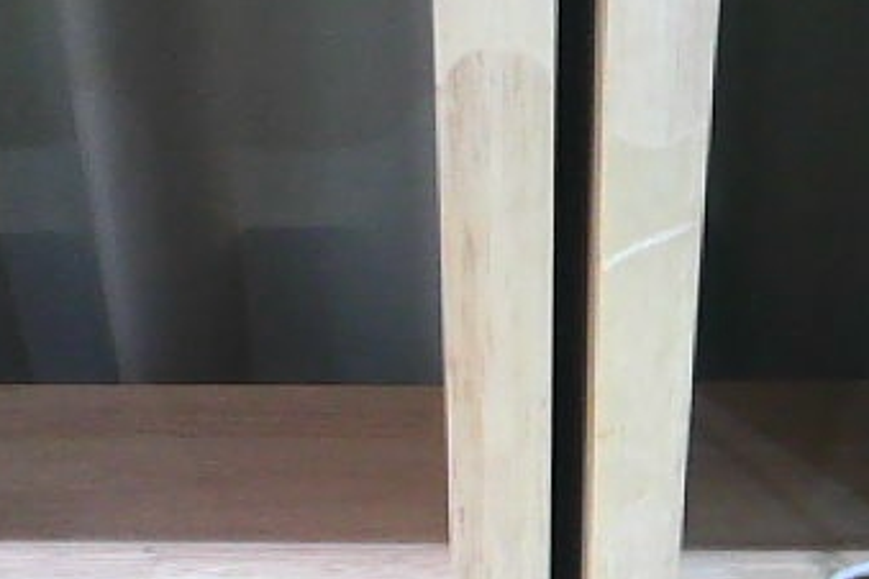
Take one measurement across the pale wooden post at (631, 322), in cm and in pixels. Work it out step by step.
True size ≈ 1.7 cm
Endpoints: (591, 320), (693, 327)
Size in pixels = √((693 - 591)² + (327 - 320)²) = 102 px
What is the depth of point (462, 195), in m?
0.197
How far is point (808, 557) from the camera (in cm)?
42.6
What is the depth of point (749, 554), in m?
0.429
